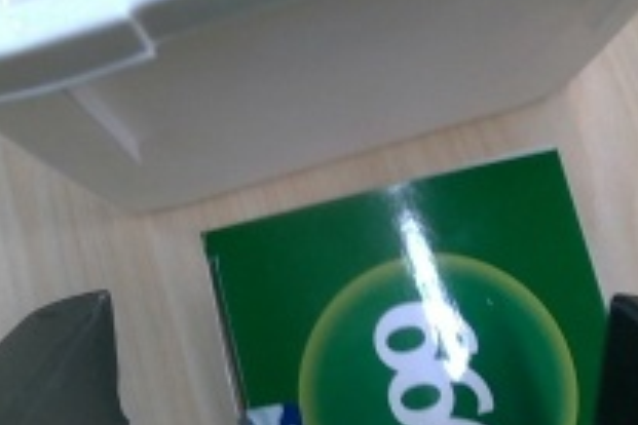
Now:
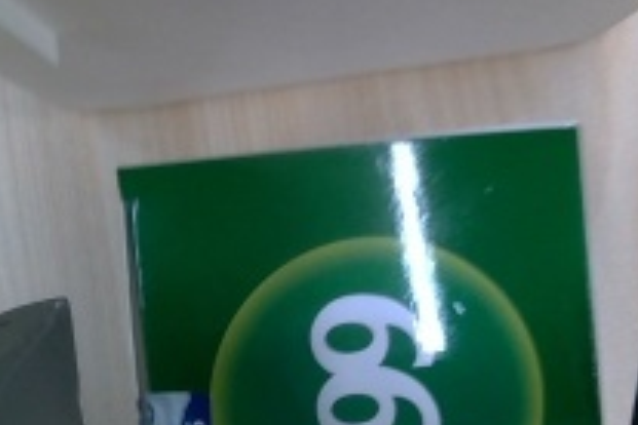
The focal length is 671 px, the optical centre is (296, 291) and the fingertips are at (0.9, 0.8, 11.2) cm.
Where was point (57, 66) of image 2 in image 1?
[141, 166]
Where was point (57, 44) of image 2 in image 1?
[139, 151]
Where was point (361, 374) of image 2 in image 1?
[421, 367]
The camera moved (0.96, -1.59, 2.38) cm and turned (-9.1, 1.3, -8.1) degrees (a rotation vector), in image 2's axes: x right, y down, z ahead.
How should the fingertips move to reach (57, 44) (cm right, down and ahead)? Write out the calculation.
In image 1: (139, 151)
Lens distortion: small
Without the rotation = (139, 151) rotated by (9.1, -1.3, 8.1) degrees = (145, 11)
Parallax in x = 145 − 57 = 88 px
Pixels from centre = 145 − 296 = -151 px
Depth = (focal length × move right − pixels from centre × move ahead) / parallax = (671 × 0.96 − (-151) × 2.38) / 88 = (644.16 − (-359.38)) / 88 = 1003.54 / 88 = 11.4 cm
Right of the camera = (x − centre x) × depth / focal length = (57 − 296) × 11.4 / 671 = -4.1 cm
Down from the camera = (y − centre y) × depth / focal length = (44 − 291) × 11.4 / 671 = -4.2 cm
Offset = (right, down, depth) − fingertips = (-4.1, -4.2, 11.4) − (0.9, 0.8, 11.2) = (-5.0, -5.0, 0.2) cm
Is that point where the fingertips would close? no
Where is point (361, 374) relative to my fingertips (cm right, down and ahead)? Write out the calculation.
In image 1: (421, 367)
Lens distortion: small
Without the rotation = (421, 367) rotated by (9.1, -1.3, 8.1) degrees = (400, 276)
Parallax in y = 276 − 374 = -98 px
Pixels from centre = 276 − 291 = -15 px
Depth = (focal length × move down − pixels from centre × move ahead) / parallax = (671 × (-1.59) − (-15) × 2.38) / (-98) = (-1066.89 − (-35.7)) / (-98) = -1031.19 / (-98) = 10.5 cm
Right of the camera = (x − centre x) × depth / focal length = (361 − 296) × 10.5 / 671 = 1.0 cm
Down from the camera = (y − centre y) × depth / focal length = (374 − 291) × 10.5 / 671 = 1.3 cm
Offset = (right, down, depth) − fingertips = (1.0, 1.3, 10.5) − (0.9, 0.8, 11.2) = (0.1, 0.5, -0.7) cm
Is that point where the fingertips would close? yes
